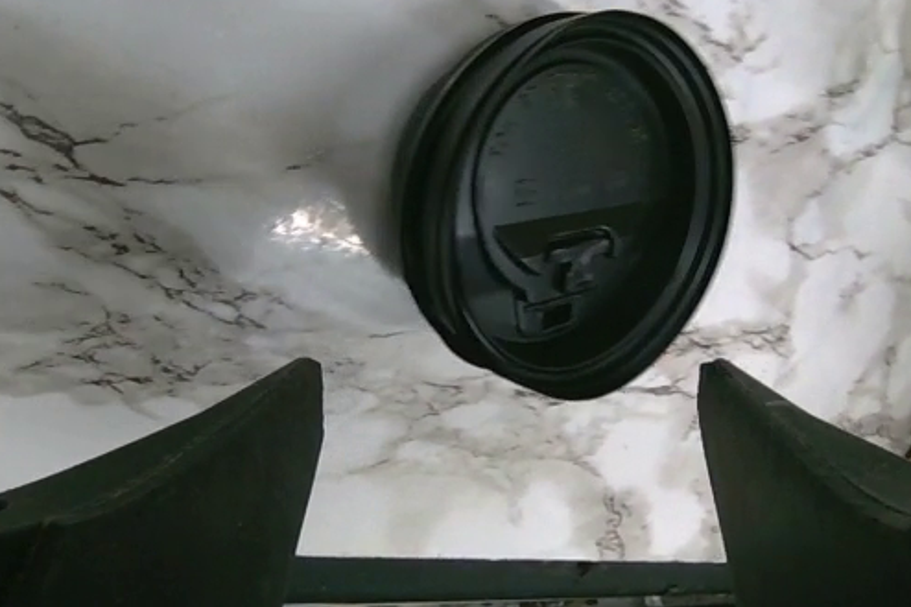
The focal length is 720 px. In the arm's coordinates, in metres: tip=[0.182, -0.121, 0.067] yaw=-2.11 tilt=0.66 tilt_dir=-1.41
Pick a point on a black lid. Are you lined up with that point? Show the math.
Black lid: at (567, 159)
Spot straight below the gripper: (463, 327)
Offset right in the picture ≈ 0.035 m
Offset up in the picture ≈ 0.030 m
Picture right, in the arm's axes = (cos(yaw), sin(yaw)) = (cos(-2.11), sin(-2.11)) = (-0.513, -0.858)
Picture up, in the arm's axes = (-sin(yaw), cos(yaw)) = (0.858, -0.513)
Move = offset right * picture right + offset up * picture up = 0.035 * (-0.513, -0.858) + 0.030 * (0.858, -0.513) = (0.008, -0.045) m
Goal = tip + move = (0.182, -0.121) + (0.008, -0.045) = (0.190, -0.166) m
Distance to move = sqrt(0.008^2 + (-0.045)^2) = 0.046 m
Lined up (within 0.02 m)? 0.046 >= 0.02, so no
